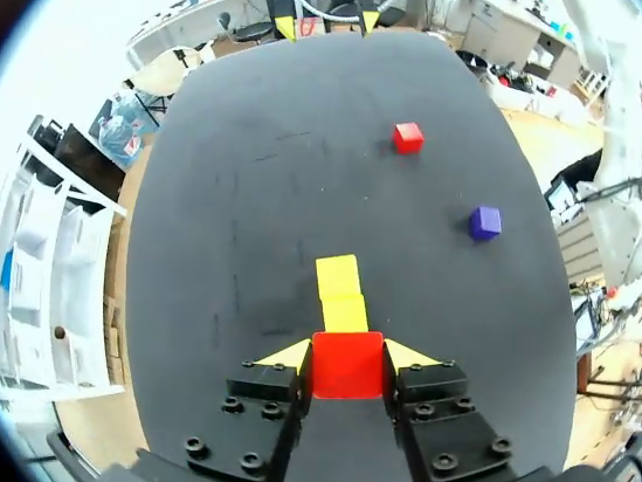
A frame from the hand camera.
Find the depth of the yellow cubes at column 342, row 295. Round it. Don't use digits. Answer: Eighteen centimetres.
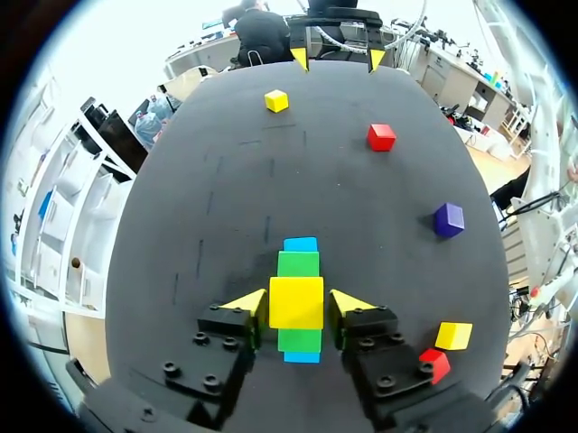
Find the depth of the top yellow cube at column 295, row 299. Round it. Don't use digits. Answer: Eleven centimetres.
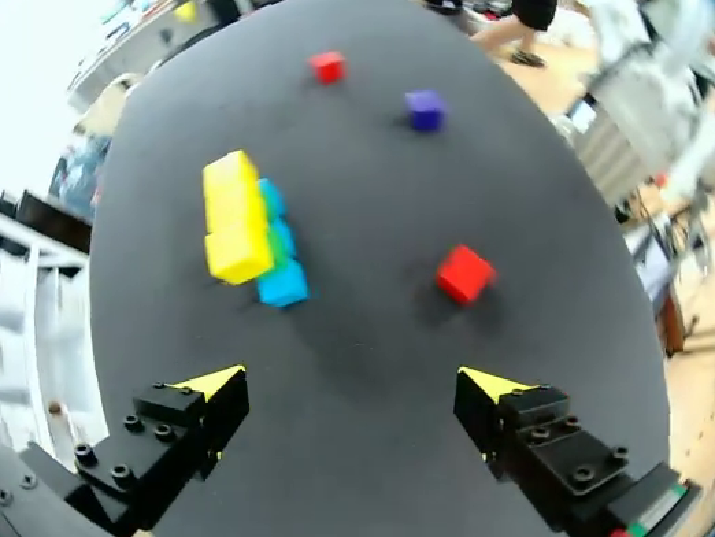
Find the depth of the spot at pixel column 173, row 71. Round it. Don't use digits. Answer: Forty-four centimetres.
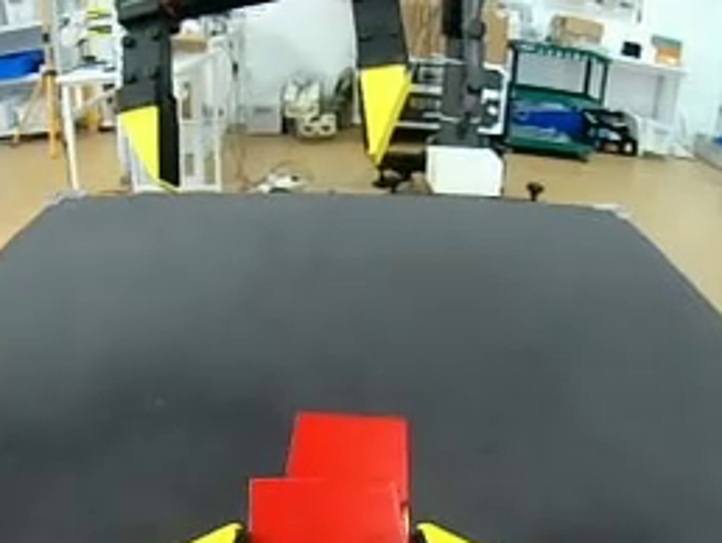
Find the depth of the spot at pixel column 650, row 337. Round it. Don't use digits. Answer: Forty-three centimetres.
